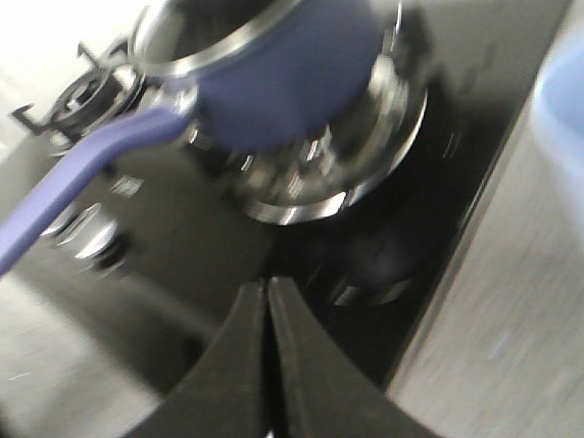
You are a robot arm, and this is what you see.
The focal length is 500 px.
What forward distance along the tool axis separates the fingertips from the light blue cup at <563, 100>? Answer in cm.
11.8 cm.
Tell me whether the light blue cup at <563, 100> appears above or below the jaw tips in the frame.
Above.
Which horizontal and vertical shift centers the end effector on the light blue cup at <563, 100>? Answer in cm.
Right: 12.9 cm; up: 2.7 cm.
